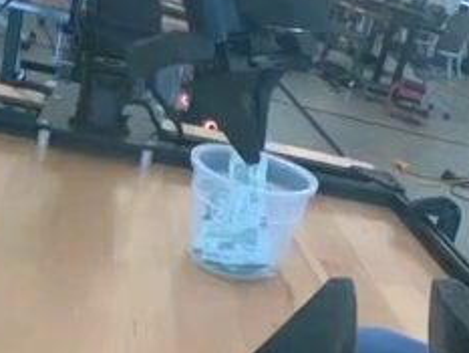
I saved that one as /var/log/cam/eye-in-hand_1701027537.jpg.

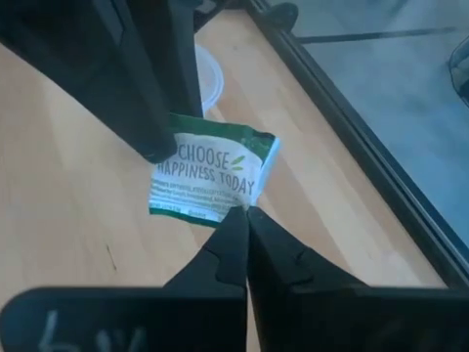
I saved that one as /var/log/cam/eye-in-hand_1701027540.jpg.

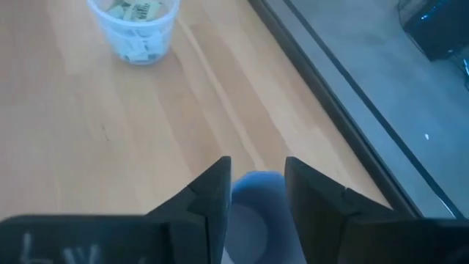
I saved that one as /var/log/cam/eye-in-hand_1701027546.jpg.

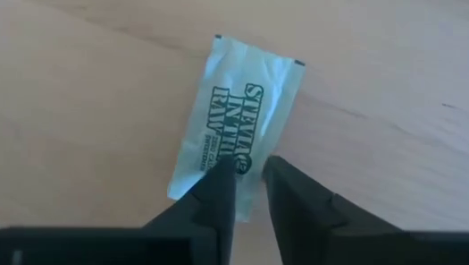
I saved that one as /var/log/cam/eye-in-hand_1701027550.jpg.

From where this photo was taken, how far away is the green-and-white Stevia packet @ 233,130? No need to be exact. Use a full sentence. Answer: From the viewpoint of this photo, the green-and-white Stevia packet @ 233,130 is 10 centimetres away.
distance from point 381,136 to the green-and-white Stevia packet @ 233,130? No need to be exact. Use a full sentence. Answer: The actual distance between point 381,136 and the green-and-white Stevia packet @ 233,130 is close to 5 centimetres.
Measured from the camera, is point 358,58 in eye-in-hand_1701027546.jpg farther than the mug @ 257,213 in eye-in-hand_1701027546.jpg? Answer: Yes.
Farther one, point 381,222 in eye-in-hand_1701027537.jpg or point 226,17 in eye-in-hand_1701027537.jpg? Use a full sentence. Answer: Comparing point 226,17 in eye-in-hand_1701027537.jpg and point 381,222 in eye-in-hand_1701027537.jpg, the more distant object is point 381,222 in eye-in-hand_1701027537.jpg.
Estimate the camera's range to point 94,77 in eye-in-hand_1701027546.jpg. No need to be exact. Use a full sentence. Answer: The distance from the camera to point 94,77 in eye-in-hand_1701027546.jpg is 31 centimetres.
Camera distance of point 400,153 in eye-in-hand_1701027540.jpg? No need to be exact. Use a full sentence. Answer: The distance from the camera to point 400,153 in eye-in-hand_1701027540.jpg comes out to 188 centimetres.
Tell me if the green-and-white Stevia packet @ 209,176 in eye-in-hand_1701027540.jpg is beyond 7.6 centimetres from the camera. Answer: Yes.
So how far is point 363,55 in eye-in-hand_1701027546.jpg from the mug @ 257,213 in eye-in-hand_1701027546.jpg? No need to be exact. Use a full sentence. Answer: The estimated distance from the mug @ 257,213 in eye-in-hand_1701027546.jpg to point 363,55 in eye-in-hand_1701027546.jpg is 209 centimetres.
